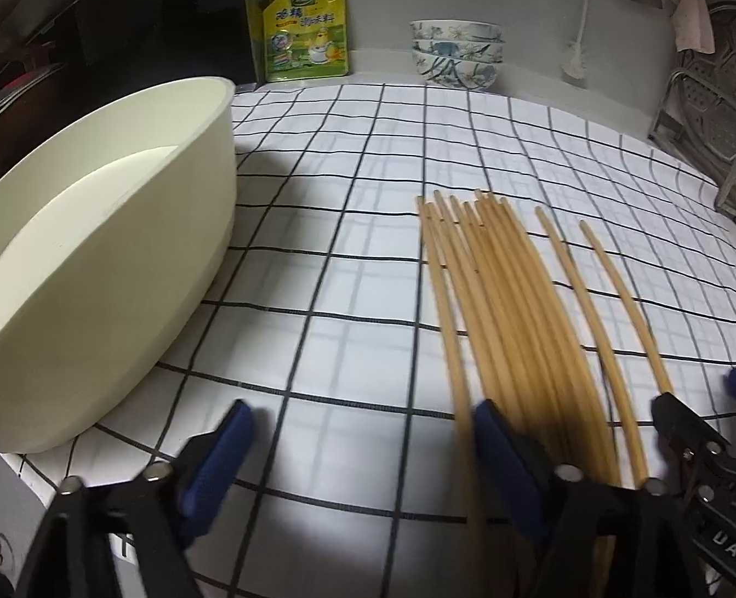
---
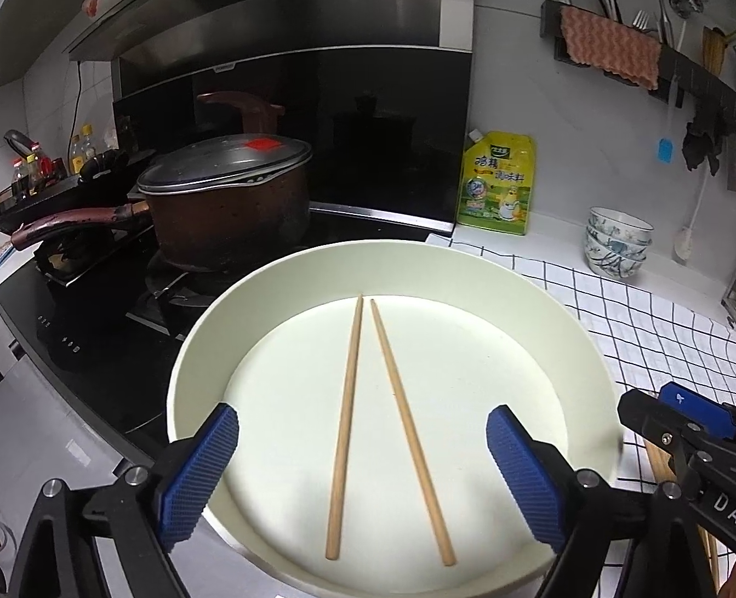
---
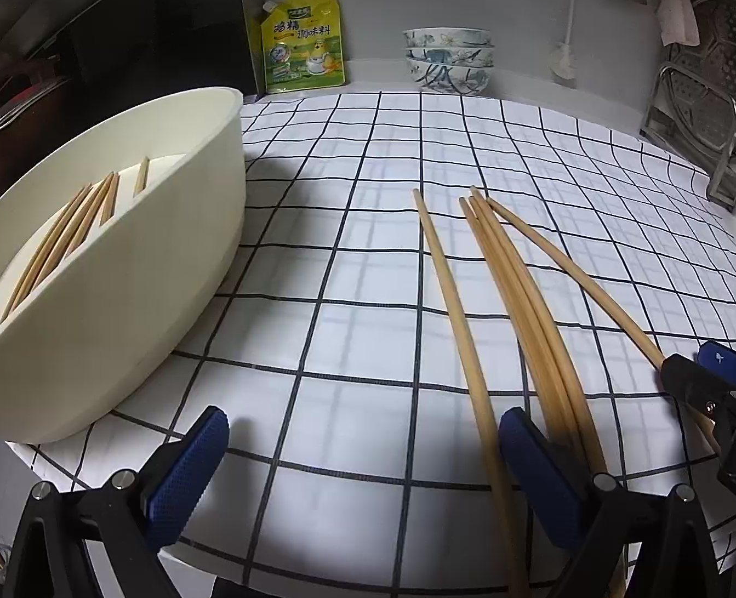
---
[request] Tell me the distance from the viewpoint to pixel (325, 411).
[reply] 12.2 centimeters
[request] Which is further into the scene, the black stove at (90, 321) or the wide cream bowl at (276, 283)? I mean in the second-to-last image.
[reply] The black stove
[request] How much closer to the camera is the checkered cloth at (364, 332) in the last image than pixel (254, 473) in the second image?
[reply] 3.6 centimeters
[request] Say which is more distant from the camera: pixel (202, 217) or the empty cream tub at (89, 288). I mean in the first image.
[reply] Pixel (202, 217)
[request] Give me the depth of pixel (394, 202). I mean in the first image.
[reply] 20.3 centimeters
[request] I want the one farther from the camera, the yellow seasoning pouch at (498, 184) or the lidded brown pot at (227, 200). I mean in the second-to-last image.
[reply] The yellow seasoning pouch
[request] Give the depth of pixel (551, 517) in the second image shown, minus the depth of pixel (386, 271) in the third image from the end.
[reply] -10.6 centimeters
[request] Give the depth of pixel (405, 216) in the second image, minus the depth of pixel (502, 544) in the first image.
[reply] 47.6 centimeters
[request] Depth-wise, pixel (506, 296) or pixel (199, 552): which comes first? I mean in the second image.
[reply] Pixel (199, 552)
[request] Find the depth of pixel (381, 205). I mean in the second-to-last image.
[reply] 56.9 centimeters
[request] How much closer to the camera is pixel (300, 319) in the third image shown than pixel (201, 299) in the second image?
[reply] 15.3 centimeters
